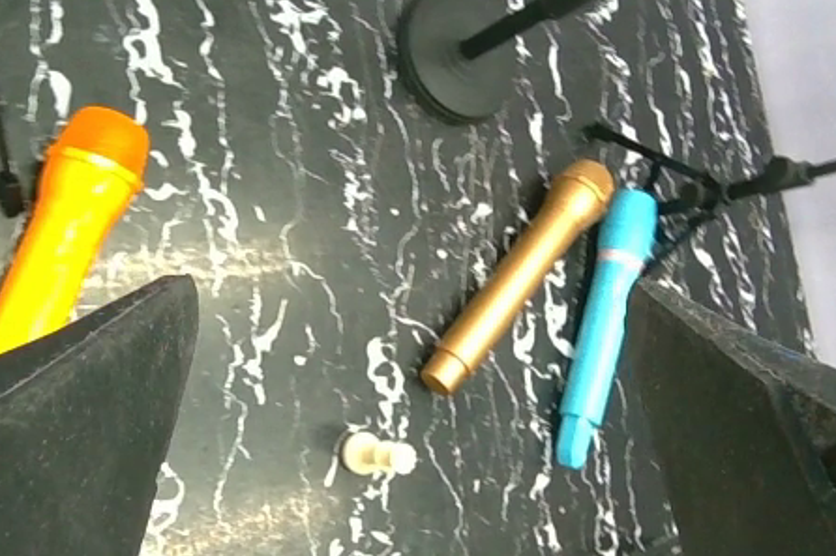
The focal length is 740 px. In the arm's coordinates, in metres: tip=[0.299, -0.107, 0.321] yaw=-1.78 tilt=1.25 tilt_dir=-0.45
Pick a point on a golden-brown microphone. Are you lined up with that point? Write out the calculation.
Golden-brown microphone: pixel (580, 191)
Where the gripper would land if lowered straight down: (74, 373)
Offset right in the image ≈ 0.340 m
Offset up in the image ≈ 0.154 m
Image right, in the arm's axes = (cos(yaw), sin(yaw)) = (cos(-1.78), sin(-1.78)) = (-0.208, -0.978)
Image up, in the arm's axes = (-sin(yaw), cos(yaw)) = (0.978, -0.208)
Move = offset right × image right + offset up × image up = 0.340 × (-0.208, -0.978) + 0.154 × (0.978, -0.208) = (0.080, -0.365) m
Target = tip + move = (0.299, -0.107) + (0.080, -0.365) = (0.379, -0.472) m
Length of the move = √(0.080² + (-0.365)²) = 0.374 m
Lined up (within 0.02 m)? 0.374 ≥ 0.02, so no
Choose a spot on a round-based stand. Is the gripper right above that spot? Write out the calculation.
Round-based stand: pixel (460, 88)
Where the gripper would land if lowered straight down: (74, 373)
Offset right in the image ≈ 0.241 m
Offset up in the image ≈ 0.224 m
Image right, in the arm's axes = (cos(yaw), sin(yaw)) = (cos(-1.78), sin(-1.78)) = (-0.208, -0.978)
Image up, in the arm's axes = (-sin(yaw), cos(yaw)) = (0.978, -0.208)
Move = offset right × image right + offset up × image up = 0.241 × (-0.208, -0.978) + 0.224 × (0.978, -0.208) = (0.169, -0.282) m
Target = tip + move = (0.299, -0.107) + (0.169, -0.282) = (0.468, -0.389) m
Length of the move = √(0.169² + (-0.282)²) = 0.329 m
Lined up (within 0.02 m)? 0.329 ≥ 0.02, so no
